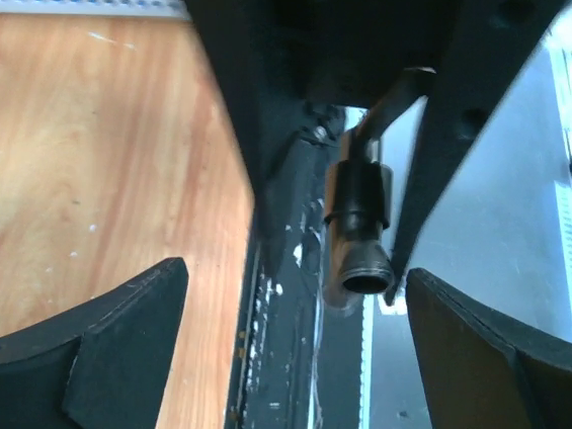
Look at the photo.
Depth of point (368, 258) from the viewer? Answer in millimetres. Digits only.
145
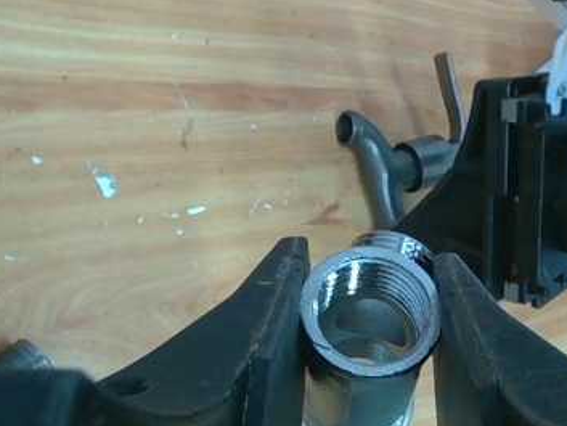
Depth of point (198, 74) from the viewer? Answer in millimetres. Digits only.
336
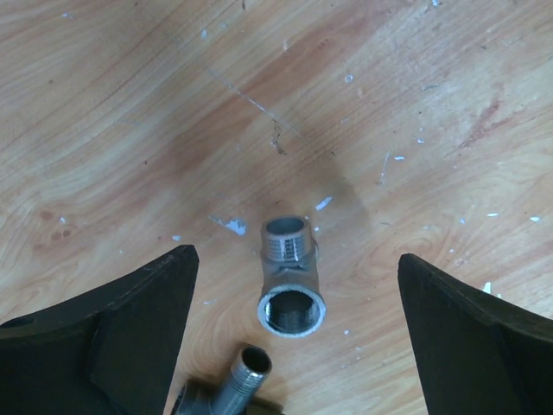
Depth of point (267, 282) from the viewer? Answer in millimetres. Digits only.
145
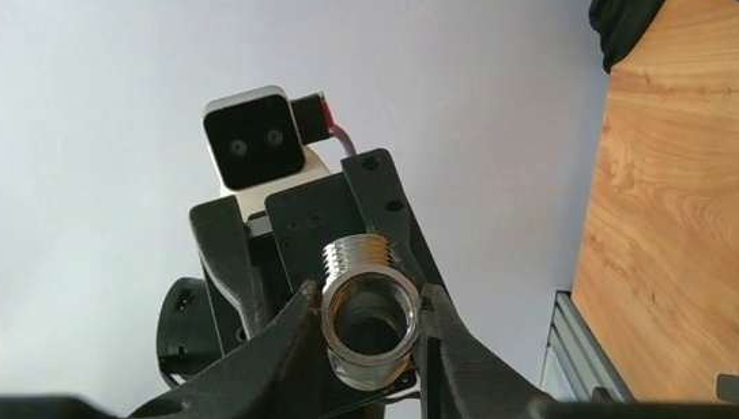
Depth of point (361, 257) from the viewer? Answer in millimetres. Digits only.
152
